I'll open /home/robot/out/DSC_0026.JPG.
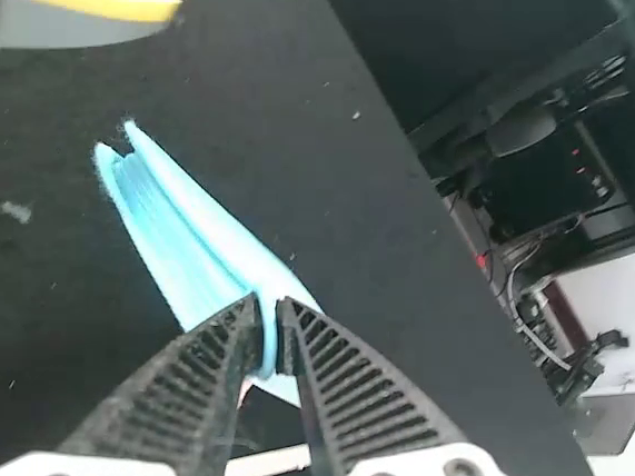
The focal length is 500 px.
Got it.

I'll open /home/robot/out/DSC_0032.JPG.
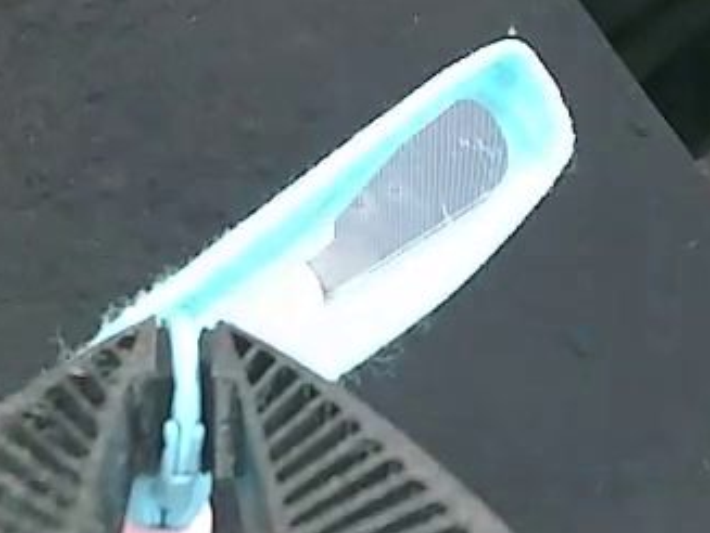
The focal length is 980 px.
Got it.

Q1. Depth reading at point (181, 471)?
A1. Roughly 5.3 inches.

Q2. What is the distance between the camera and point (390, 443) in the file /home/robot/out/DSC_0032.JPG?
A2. Point (390, 443) in the file /home/robot/out/DSC_0032.JPG sits about 4.2 inches away.

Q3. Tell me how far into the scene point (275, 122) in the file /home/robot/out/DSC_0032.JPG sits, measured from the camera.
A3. It's roughly 16.7 inches from the lens.

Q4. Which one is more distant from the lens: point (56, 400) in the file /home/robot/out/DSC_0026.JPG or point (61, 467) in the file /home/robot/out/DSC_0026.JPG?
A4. The more distant is point (56, 400) in the file /home/robot/out/DSC_0026.JPG.

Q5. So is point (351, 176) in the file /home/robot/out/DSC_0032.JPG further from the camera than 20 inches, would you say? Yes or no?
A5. No.

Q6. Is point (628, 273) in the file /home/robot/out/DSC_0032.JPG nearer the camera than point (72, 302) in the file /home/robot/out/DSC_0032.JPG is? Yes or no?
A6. No.

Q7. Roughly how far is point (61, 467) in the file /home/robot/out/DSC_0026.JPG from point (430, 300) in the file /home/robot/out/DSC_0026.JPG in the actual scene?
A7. My estimate is 15.7 inches.

